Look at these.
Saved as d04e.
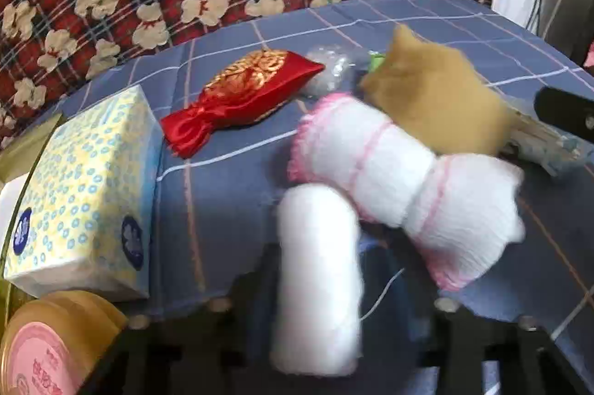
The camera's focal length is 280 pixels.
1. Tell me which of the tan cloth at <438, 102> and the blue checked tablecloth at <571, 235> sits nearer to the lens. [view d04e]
The tan cloth
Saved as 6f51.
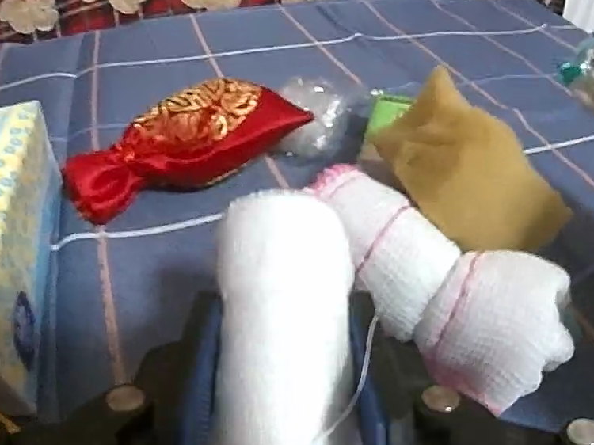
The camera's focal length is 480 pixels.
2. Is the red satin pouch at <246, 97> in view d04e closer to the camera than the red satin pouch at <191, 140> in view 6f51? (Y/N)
Y
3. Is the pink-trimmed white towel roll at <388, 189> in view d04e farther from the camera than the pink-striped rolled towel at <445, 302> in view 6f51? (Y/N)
N
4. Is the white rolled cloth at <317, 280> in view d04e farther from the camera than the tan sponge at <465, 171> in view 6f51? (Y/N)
N
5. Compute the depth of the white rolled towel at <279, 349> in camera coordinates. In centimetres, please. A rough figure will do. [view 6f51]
~10 cm
